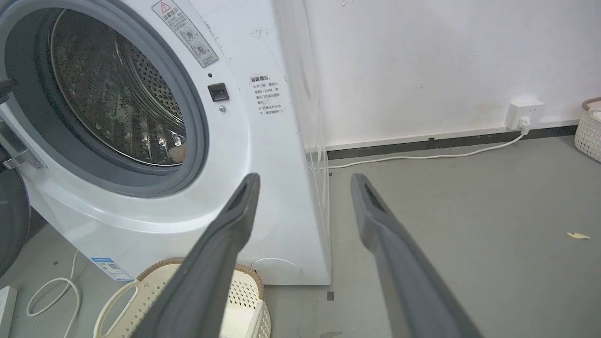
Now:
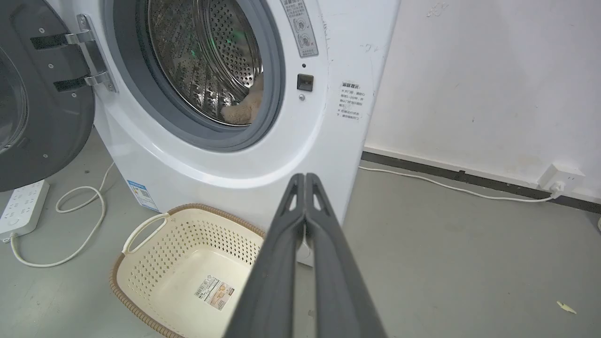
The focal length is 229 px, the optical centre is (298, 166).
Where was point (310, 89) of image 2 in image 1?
[226, 97]
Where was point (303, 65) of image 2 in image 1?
[209, 75]
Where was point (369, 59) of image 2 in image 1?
[266, 44]
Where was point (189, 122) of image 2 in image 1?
[131, 175]
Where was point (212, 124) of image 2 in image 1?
[160, 169]
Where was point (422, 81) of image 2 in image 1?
[361, 67]
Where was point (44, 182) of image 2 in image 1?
[9, 288]
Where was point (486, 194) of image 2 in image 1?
[462, 153]
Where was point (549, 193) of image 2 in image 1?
[519, 131]
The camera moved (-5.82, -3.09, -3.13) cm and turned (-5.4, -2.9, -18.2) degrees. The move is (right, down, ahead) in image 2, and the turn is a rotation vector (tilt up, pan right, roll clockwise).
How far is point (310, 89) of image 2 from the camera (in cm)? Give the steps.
In image 1: (226, 97)
Lens distortion: small
With the camera's turn undone = (226, 97) rotated by (5.4, 2.9, 18.2) degrees = (265, 56)
Shift in x = 265 - 310 = -45 px
Pixels from centre = 265 - 298 = -33 px
Depth = (focal length * move right - pixels from centre * move ahead) / shift = (229 * (-5.82) - (-33) * (-3.13)) / (-45) = (-1332.78 - 103.29) / (-45) = -1436.07 / (-45) = 31.9 cm
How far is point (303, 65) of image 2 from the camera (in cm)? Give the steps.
In image 1: (209, 75)
Lens distortion: small
With the camera's turn undone = (209, 75) rotated by (5.4, 2.9, 18.2) degrees = (255, 28)
Shift in x = 255 - 303 = -48 px
Pixels from centre = 255 - 298 = -43 px
Depth = (focal length * move right - pixels from centre * move ahead) / shift = (229 * (-5.82) - (-43) * (-3.13)) / (-48) = (-1332.78 - 134.59) / (-48) = -1467.37 / (-48) = 30.6 cm
